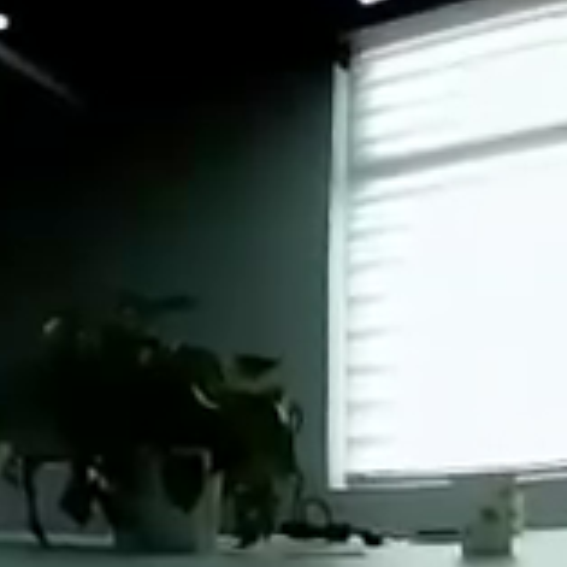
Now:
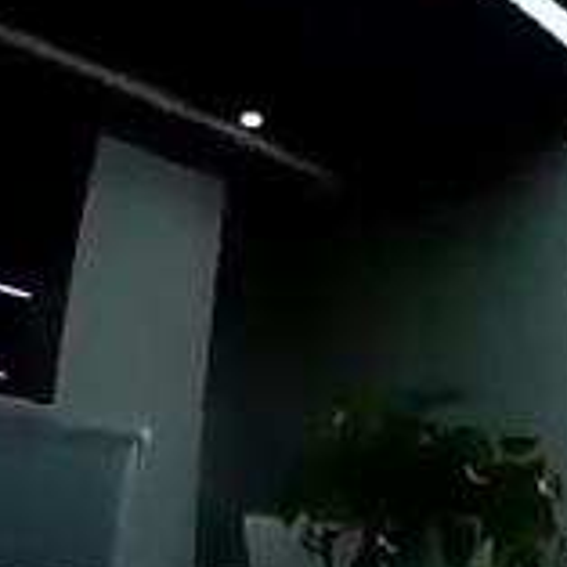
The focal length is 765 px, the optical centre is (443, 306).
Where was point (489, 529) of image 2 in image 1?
[218, 463]
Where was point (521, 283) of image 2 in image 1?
[257, 218]
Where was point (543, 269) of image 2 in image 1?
[281, 204]
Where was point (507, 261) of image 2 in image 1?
[243, 194]
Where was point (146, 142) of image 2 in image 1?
out of view
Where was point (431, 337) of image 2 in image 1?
[157, 270]
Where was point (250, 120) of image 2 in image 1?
out of view
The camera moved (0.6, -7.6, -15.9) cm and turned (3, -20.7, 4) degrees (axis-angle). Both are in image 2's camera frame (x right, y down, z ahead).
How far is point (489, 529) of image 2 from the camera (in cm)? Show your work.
Match in image 1: (218, 463)
Lens distortion: too large to triangulate
Depth by eye ≈ 105.3 cm
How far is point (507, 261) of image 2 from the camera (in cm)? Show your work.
Match in image 1: (243, 194)
Lens distortion: too large to triangulate
Depth by eye ≈ 306.9 cm
